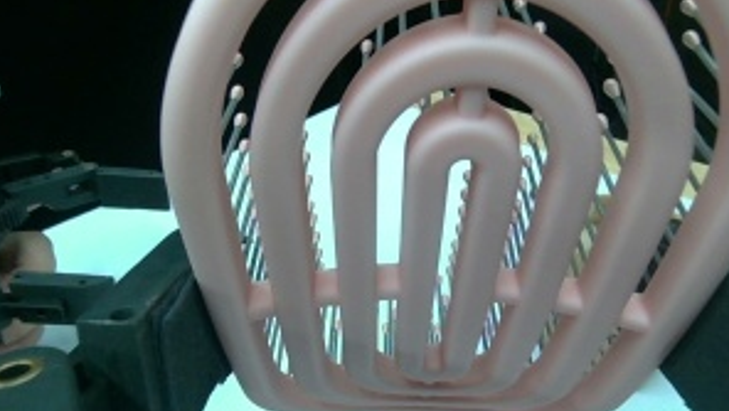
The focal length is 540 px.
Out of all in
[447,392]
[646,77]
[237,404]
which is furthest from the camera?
[237,404]

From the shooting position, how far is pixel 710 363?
2.98 inches

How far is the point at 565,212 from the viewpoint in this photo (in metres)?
0.069

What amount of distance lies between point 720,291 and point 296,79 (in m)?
0.066

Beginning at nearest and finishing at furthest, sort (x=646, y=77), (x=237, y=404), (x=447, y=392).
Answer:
1. (x=646, y=77)
2. (x=447, y=392)
3. (x=237, y=404)

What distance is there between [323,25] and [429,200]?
0.025 metres

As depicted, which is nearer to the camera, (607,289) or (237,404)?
(607,289)

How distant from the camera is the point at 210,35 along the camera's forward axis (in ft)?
0.206

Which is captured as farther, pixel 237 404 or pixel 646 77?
pixel 237 404

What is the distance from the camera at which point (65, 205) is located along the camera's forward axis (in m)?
0.312

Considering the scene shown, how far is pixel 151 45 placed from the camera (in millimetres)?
1158

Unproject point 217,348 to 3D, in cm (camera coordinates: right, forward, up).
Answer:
(-2.4, 8.8, -2.3)

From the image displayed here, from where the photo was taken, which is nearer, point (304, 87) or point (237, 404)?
point (304, 87)

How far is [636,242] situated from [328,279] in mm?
44

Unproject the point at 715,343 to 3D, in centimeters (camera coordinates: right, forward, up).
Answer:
(5.2, 7.5, -2.0)

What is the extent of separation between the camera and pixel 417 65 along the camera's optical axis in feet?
0.204

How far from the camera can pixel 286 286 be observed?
7.8 cm

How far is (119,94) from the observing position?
1.143 metres

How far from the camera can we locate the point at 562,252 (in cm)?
7.2

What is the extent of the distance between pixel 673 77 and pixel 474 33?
2.4 centimetres

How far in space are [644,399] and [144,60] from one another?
1.152m

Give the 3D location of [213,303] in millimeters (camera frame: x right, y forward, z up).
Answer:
(-23, 81, -15)

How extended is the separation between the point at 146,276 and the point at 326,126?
1.702 ft
